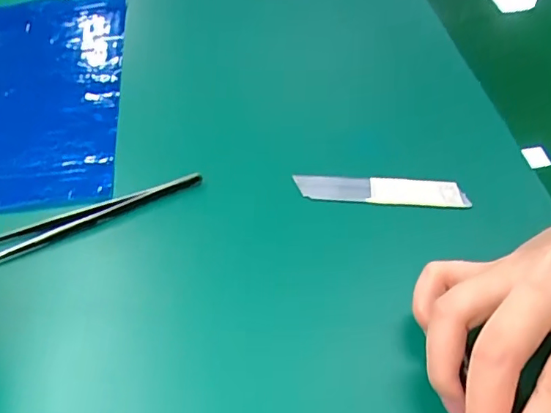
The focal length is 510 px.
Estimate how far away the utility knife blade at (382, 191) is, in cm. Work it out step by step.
Edge pixels: (296, 187), (465, 194)
True span ~ 9.8 cm
Apparent span = sqrt((465 - 296)**2 + (194 - 187)**2) = 169 px
Depth = focal length * true span / apparent span = 510 * 9.8 / 169 = 29.6 cm
